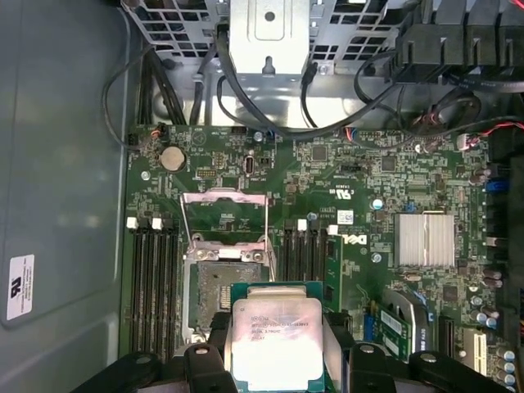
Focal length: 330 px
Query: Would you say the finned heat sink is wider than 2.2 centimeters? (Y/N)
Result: Y
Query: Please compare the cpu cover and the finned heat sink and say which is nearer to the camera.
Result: cpu cover
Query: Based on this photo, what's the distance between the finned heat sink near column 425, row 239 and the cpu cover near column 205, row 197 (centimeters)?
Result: 17.4
